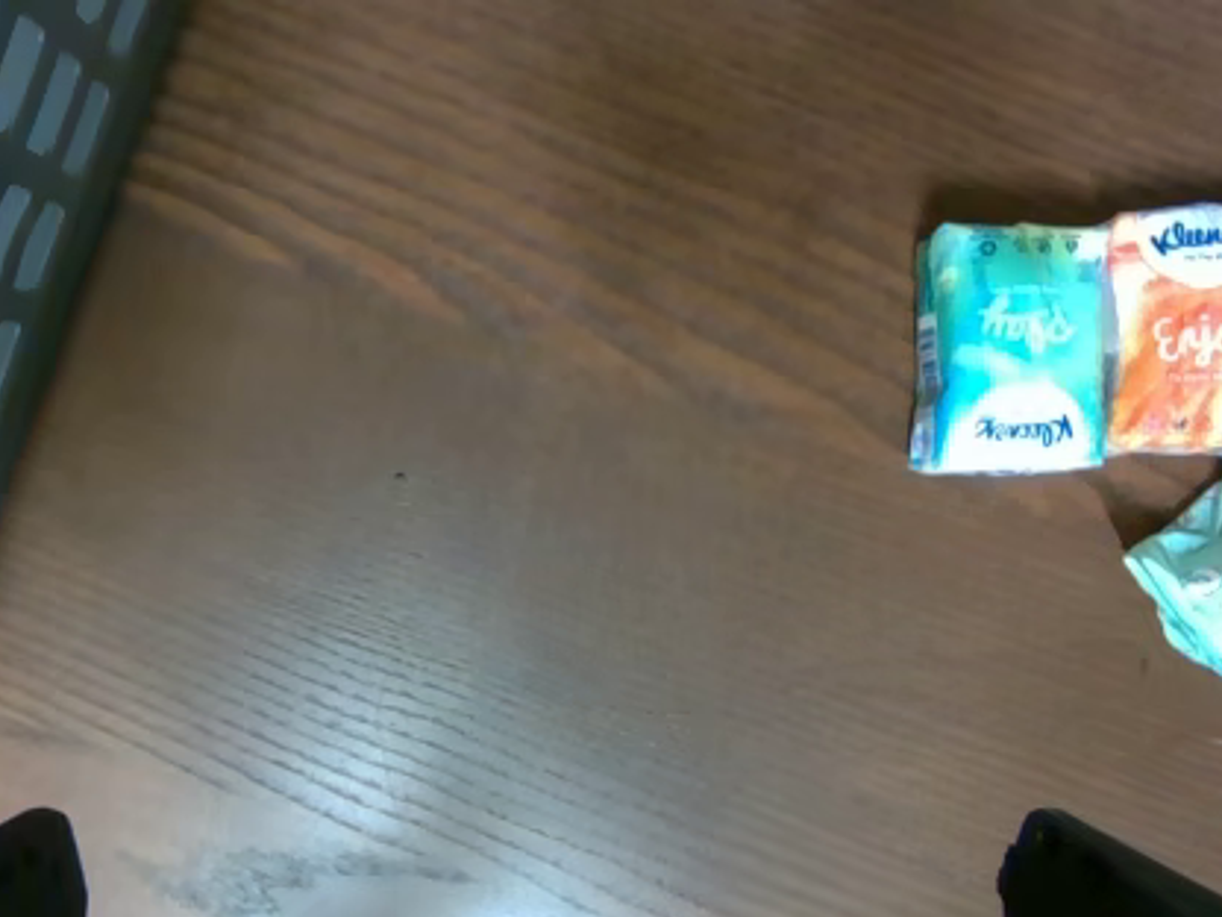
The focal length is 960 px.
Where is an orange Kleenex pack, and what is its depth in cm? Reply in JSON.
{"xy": [1202, 260], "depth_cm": 28.0}
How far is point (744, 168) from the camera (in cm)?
31.3
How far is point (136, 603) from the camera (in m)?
0.333
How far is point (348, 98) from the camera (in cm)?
31.5
